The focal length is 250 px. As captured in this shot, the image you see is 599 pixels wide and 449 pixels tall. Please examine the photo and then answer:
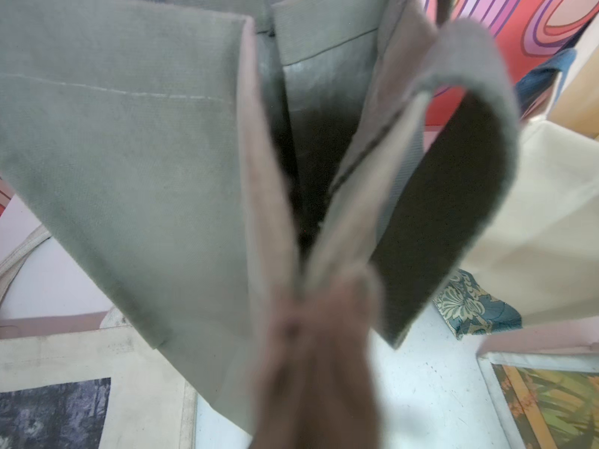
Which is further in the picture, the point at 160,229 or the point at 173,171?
the point at 160,229

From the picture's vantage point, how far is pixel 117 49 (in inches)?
3.01

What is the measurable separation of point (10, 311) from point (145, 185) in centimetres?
40.3

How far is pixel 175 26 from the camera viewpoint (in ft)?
0.240

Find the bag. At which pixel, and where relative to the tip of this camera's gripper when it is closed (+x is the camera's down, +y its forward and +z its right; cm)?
[109,175], offset (-6.8, 0.8, -7.8)

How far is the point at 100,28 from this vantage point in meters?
0.073

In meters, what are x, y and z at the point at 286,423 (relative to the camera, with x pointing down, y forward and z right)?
(0.046, 0.063, -0.003)

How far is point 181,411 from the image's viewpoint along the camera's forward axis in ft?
0.914

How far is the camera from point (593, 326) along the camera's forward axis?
33.2 centimetres

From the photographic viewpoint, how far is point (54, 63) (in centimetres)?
7.9

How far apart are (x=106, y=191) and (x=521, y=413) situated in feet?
1.396

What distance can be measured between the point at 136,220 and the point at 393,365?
31.3 cm

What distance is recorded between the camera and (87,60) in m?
0.078

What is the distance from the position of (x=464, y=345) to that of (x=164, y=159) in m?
0.377

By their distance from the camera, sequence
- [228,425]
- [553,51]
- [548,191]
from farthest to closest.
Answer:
1. [553,51]
2. [228,425]
3. [548,191]

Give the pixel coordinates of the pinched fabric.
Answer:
[295, 323]

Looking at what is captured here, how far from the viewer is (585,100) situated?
32.8cm

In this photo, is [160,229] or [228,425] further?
[228,425]

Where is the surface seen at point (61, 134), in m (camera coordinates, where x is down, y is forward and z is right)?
(-0.032, 0.093, -0.090)
